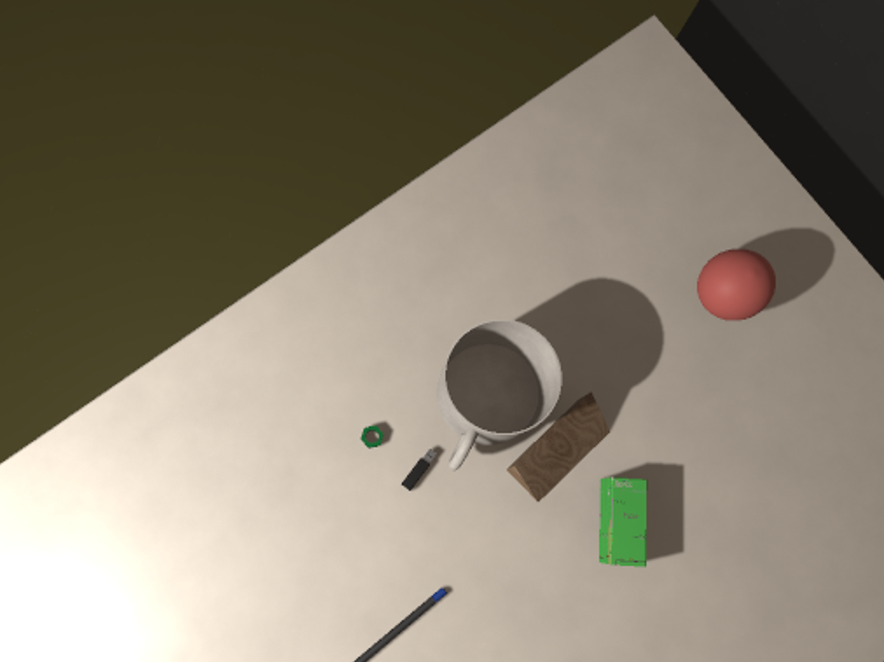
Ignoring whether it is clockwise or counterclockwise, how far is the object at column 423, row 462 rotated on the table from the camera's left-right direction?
54 deg

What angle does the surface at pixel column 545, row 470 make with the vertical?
43 deg

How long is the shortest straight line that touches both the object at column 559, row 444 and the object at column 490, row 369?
1.4 cm

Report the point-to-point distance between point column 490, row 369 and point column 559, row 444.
9.7 cm

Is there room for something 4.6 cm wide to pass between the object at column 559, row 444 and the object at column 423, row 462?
yes

